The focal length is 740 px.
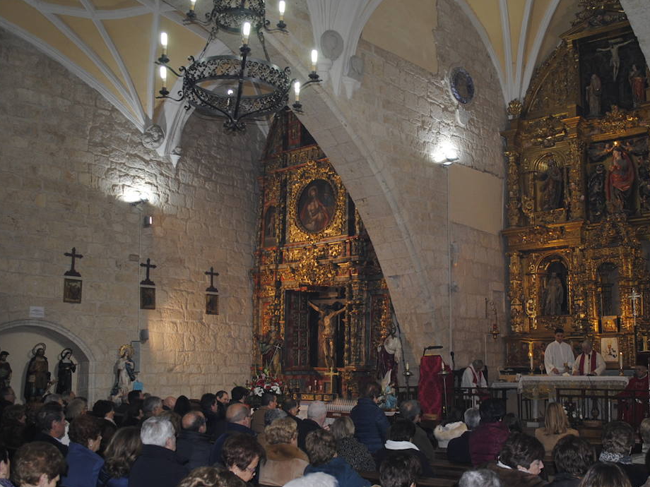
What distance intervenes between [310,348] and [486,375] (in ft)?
18.6

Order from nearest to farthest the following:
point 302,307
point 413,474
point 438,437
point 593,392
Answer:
point 413,474
point 438,437
point 593,392
point 302,307

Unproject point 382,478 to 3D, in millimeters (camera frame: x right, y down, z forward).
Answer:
(306, 1253, 3877)

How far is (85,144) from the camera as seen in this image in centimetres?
1569

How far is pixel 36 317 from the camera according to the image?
14.4 metres

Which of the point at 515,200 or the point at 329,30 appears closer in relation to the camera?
the point at 329,30

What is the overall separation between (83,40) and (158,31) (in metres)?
1.52

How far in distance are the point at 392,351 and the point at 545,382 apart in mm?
3826

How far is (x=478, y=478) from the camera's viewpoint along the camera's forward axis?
324 cm

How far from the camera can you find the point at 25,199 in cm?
1469

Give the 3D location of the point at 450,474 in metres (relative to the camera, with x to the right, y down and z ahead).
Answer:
(1.02, 1.87, 5.88)

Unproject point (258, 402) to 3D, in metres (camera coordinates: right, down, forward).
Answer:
(-1.12, 2.73, 12.63)

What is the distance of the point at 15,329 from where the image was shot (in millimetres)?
14446

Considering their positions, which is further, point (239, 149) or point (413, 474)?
point (239, 149)

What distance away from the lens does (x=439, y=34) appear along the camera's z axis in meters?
15.6

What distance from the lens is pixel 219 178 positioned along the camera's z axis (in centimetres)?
1856

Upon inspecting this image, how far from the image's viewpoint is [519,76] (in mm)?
16967

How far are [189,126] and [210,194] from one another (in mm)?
1688

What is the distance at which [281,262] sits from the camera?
1837 cm

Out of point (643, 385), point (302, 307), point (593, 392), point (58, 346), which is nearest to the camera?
point (643, 385)

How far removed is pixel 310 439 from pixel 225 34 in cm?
805

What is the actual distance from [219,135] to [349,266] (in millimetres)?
4776

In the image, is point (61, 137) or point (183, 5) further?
point (61, 137)
